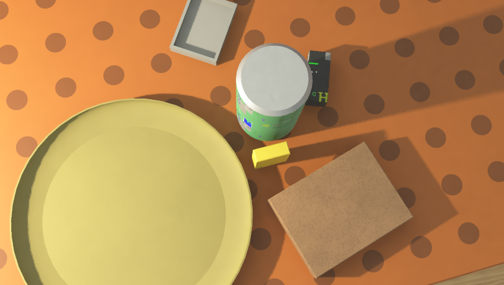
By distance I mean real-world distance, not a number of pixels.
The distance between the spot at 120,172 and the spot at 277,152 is 17 cm.
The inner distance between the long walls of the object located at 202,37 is 5 cm.
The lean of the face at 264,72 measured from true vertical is 90°.
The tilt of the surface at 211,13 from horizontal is 0°.
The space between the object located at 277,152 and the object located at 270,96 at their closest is 1 cm.
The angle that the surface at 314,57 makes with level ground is 0°.
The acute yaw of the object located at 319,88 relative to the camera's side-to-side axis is 84°.
